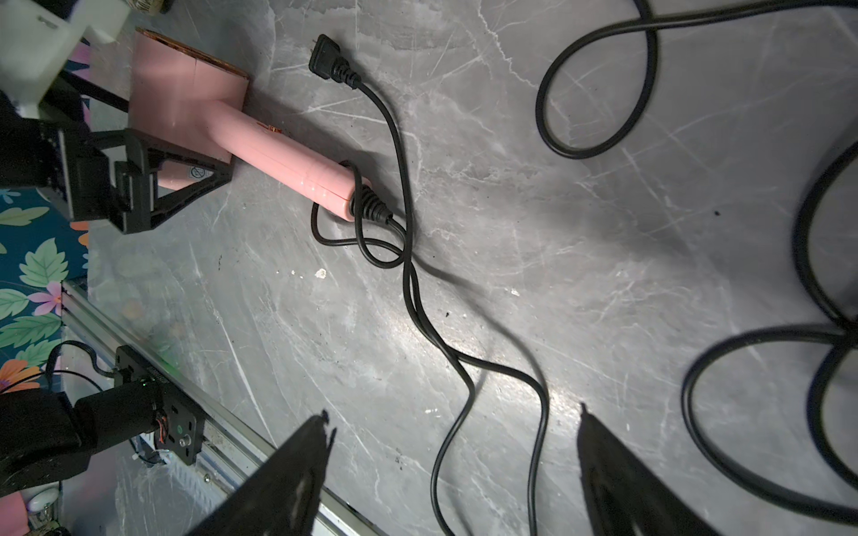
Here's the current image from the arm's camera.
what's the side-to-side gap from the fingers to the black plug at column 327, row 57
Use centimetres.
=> left: 9.5
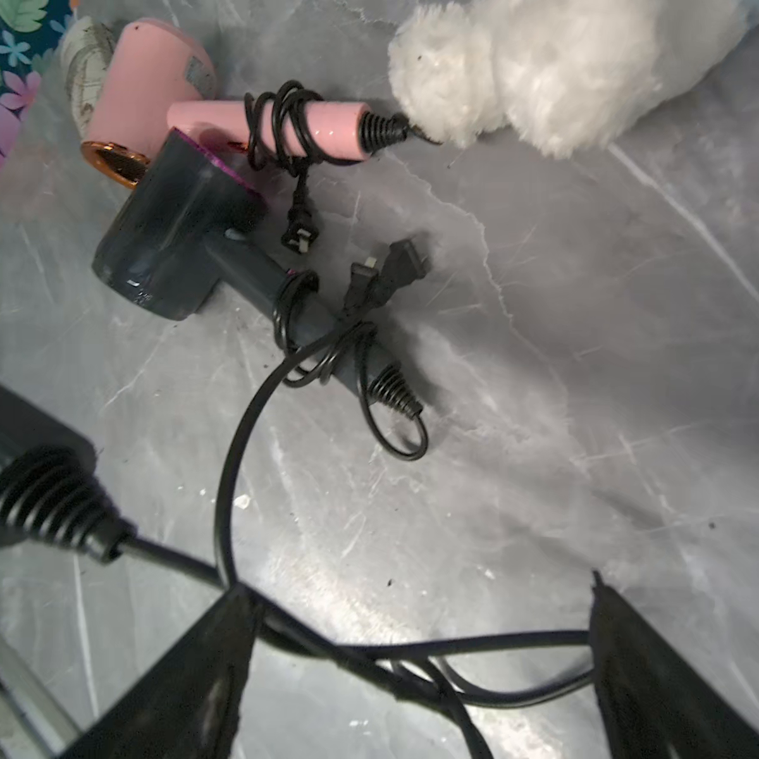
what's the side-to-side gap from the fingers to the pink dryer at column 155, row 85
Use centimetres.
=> left: 19.8
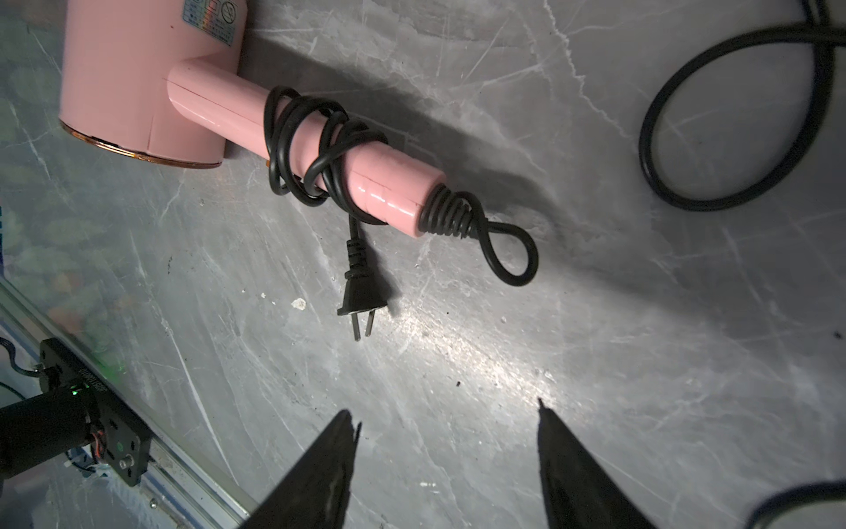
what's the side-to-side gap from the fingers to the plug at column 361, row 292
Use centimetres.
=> left: 4.6
